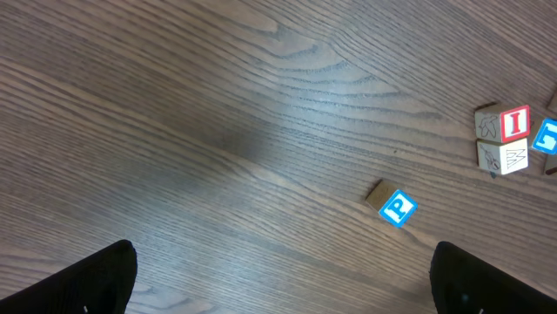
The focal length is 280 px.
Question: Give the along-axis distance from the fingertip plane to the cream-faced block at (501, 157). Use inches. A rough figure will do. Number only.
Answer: 7

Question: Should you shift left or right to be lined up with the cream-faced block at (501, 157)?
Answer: right

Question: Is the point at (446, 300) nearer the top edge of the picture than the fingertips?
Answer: no

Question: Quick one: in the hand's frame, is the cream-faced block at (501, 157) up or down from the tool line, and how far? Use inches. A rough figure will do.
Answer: 2 down

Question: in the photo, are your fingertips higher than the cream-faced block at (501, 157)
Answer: no

